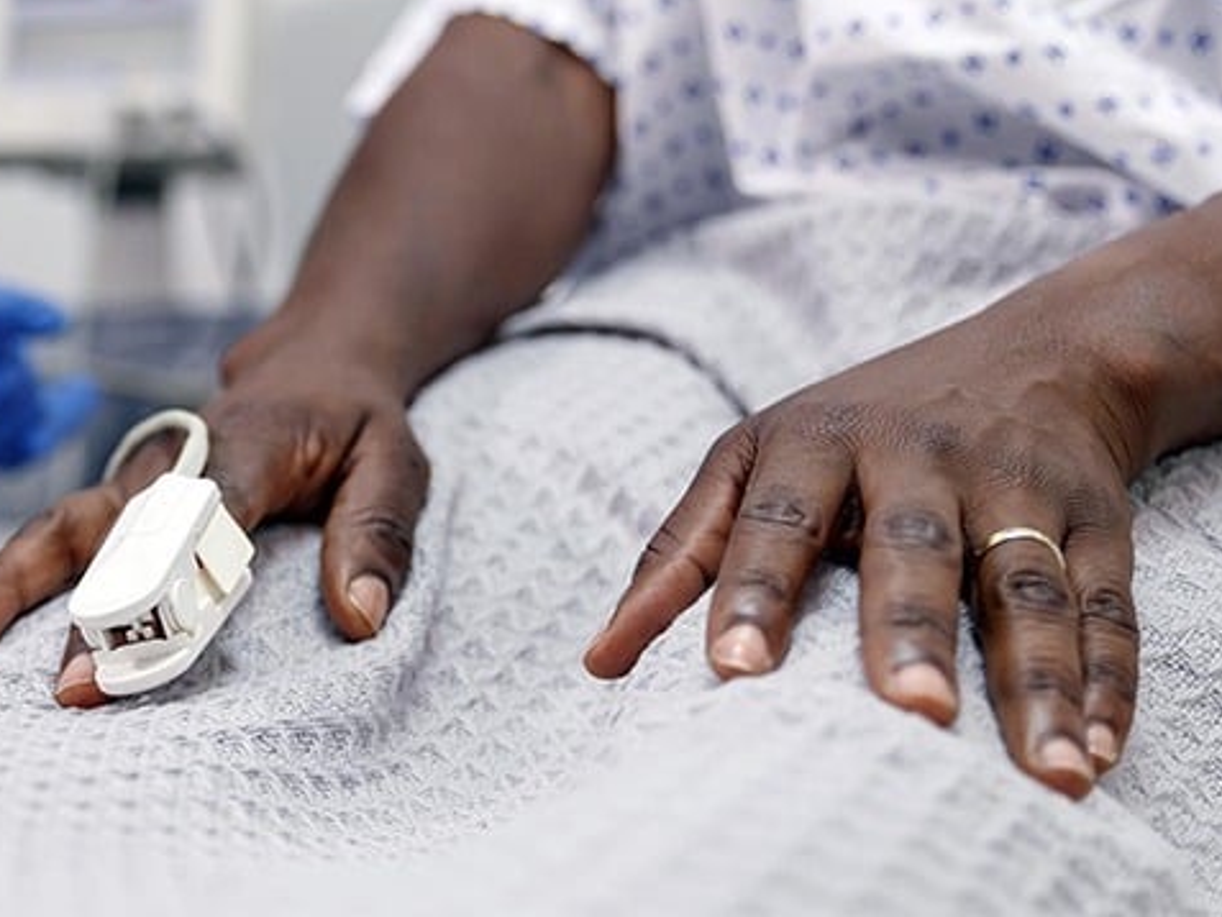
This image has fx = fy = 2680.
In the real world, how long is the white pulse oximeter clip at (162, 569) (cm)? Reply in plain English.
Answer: It's about 7.1 cm long.
